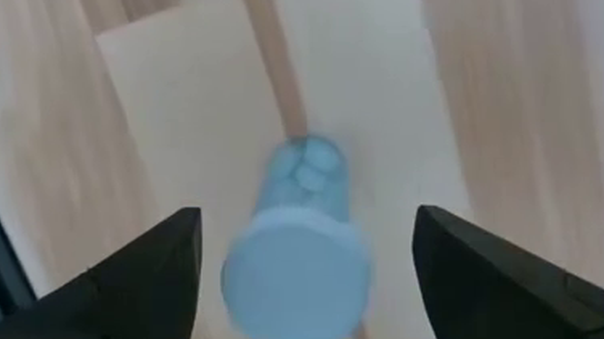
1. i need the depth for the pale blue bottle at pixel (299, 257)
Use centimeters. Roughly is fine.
9 cm
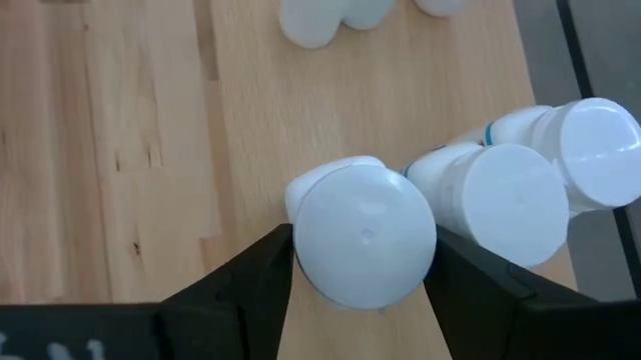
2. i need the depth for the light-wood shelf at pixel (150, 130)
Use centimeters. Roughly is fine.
30 cm
